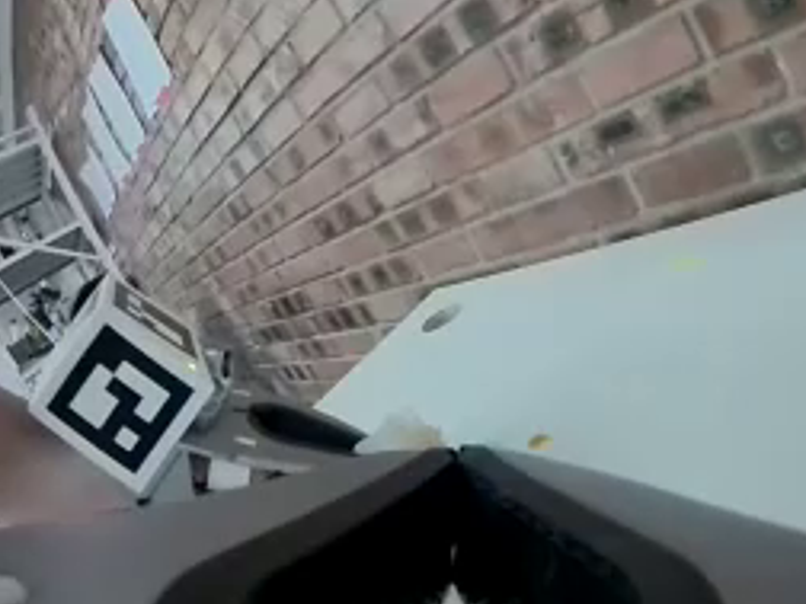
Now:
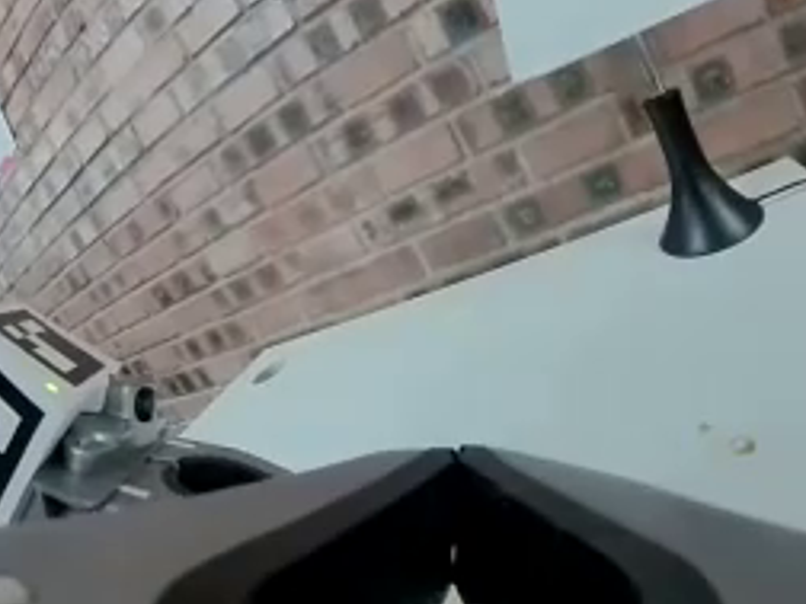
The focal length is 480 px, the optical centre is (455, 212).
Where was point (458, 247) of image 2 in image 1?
[685, 179]
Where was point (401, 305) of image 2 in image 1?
[604, 248]
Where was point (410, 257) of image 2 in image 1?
[621, 189]
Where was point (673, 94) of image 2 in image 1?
out of view
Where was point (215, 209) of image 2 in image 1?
[384, 130]
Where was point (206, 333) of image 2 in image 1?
[370, 269]
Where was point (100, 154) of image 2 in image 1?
[257, 77]
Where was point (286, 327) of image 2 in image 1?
[461, 267]
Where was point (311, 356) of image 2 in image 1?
[493, 303]
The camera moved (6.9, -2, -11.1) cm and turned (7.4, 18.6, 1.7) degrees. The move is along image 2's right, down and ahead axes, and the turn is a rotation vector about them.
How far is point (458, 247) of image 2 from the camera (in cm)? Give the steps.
Match in image 1: (685, 179)
Lens distortion: too large to triangulate
Depth by eye ≈ 61.5 cm
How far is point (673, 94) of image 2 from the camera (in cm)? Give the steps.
Match in image 1: out of view, so can't triangulate
Depth by eye ≈ 37.5 cm
